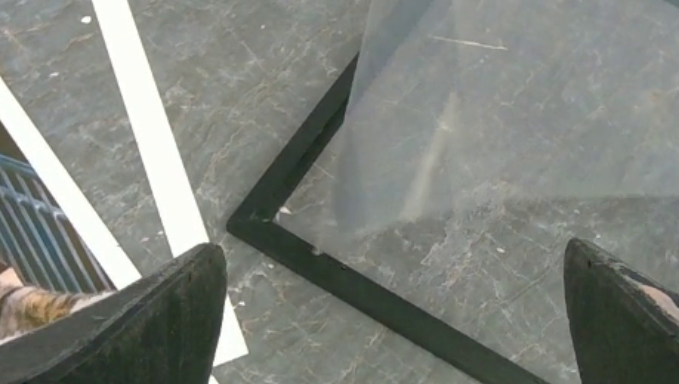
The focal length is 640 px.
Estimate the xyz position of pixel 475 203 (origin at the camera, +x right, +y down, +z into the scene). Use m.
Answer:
(0.103, 0.008, 0.477)

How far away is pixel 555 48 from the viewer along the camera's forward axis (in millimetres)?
547

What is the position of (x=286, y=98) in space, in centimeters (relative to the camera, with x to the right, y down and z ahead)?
(-4.0, -7.3, 50.2)

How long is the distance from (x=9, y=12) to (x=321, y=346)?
0.353m

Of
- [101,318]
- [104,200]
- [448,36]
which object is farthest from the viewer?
[448,36]

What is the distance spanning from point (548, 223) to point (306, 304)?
19.0 centimetres

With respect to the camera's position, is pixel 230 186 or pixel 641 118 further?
pixel 641 118

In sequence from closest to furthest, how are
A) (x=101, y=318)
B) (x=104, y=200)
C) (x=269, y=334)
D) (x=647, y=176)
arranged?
(x=101, y=318)
(x=269, y=334)
(x=104, y=200)
(x=647, y=176)

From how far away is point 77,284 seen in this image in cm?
42.8

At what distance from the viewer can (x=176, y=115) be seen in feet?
1.601

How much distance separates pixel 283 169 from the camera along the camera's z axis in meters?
0.473

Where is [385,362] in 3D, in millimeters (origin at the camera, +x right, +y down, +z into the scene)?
(31, 112, 422)

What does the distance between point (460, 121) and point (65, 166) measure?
0.960ft

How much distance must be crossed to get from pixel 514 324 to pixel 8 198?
354 mm

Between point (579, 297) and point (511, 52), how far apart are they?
0.444 m

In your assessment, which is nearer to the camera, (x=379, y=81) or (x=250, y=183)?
(x=250, y=183)

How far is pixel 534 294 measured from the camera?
1.471ft

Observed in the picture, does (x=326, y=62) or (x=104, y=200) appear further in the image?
(x=326, y=62)

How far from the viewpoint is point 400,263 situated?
451mm

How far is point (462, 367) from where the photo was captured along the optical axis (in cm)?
42.3

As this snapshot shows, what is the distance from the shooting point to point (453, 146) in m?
0.495

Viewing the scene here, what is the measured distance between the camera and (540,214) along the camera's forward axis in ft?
1.560

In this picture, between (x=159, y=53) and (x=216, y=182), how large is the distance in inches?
4.78
